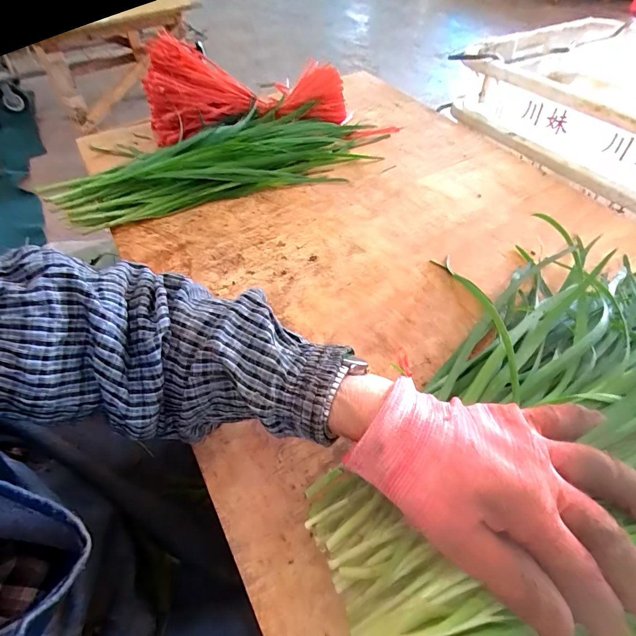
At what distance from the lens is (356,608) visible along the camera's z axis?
0.620ft

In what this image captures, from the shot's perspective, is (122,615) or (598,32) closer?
(122,615)

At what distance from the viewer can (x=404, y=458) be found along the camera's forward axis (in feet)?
0.632

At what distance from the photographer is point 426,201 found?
0.510m

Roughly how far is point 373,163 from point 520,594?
0.534 meters

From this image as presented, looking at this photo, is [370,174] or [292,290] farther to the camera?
[370,174]

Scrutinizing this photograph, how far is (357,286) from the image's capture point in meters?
0.415

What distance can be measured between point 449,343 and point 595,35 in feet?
3.152

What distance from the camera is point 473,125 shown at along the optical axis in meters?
0.778

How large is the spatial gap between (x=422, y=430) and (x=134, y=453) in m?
0.320

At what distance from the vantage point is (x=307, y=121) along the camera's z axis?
22.88 inches

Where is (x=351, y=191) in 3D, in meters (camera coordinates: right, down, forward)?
(0.048, -0.179, 0.515)

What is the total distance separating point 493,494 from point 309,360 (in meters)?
0.120

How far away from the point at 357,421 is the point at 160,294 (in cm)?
14.8

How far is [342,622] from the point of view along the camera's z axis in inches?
9.37

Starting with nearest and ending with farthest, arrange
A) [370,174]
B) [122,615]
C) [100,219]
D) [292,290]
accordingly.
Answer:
1. [122,615]
2. [292,290]
3. [100,219]
4. [370,174]

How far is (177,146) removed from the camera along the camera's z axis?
513 millimetres

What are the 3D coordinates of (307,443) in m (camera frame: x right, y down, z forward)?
(-0.009, 0.106, 0.307)

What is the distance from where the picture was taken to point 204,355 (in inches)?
8.73

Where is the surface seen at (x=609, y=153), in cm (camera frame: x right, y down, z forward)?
(48.7, -27.5, 60.7)

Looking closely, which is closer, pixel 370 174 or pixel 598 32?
pixel 370 174

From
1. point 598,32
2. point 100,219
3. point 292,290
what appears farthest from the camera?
point 598,32

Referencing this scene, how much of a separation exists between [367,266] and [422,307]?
82mm
